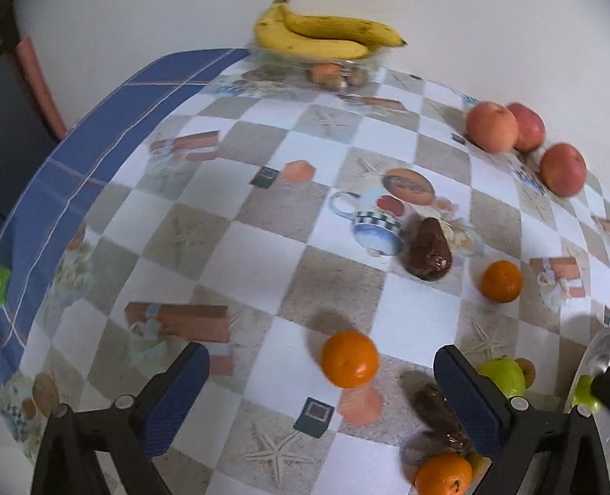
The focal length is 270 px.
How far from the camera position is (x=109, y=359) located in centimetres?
16.2

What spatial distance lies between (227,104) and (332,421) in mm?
362

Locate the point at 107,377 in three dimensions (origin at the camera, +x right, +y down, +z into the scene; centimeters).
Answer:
(-16.2, 10.0, 15.5)

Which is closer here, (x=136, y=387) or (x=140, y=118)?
(x=136, y=387)

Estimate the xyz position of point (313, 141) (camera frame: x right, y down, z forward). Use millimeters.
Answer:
(8, -111, 266)

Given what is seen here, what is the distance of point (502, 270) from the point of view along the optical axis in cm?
17.1

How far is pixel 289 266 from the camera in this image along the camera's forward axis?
0.202 metres

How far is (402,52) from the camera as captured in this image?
0.337 m

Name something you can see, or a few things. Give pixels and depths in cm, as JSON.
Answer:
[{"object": "round orange", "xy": [350, 359], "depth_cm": 14.2}, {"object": "checkered tablecloth", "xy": [245, 247], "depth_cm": 21.0}]

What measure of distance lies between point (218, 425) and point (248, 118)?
0.305m

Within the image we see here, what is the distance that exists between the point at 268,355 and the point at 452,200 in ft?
0.705

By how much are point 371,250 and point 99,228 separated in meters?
0.268

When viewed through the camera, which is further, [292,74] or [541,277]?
[292,74]

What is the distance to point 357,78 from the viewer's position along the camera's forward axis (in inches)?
12.39

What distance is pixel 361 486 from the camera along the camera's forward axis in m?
0.124

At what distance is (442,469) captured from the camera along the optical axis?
10.5 cm

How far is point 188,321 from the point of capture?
180mm

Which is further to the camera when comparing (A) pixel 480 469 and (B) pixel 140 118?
(B) pixel 140 118
